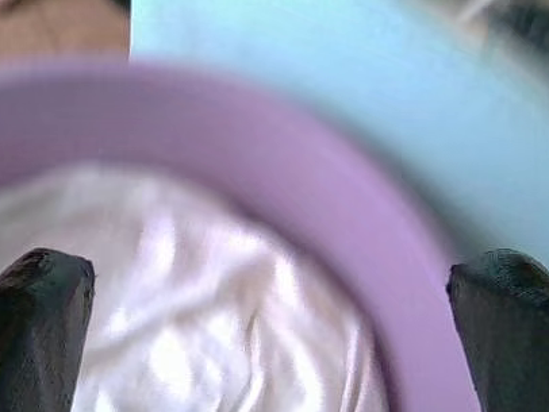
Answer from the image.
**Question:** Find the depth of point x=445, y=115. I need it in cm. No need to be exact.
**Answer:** about 24 cm

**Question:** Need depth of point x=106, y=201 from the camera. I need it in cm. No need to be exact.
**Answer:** about 30 cm

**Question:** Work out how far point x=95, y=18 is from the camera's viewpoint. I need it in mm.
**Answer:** about 1006 mm

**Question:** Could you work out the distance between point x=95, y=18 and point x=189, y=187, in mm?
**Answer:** about 821 mm

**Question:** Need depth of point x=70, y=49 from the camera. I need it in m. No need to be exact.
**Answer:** about 0.96 m

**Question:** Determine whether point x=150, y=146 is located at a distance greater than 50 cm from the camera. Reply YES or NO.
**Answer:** NO

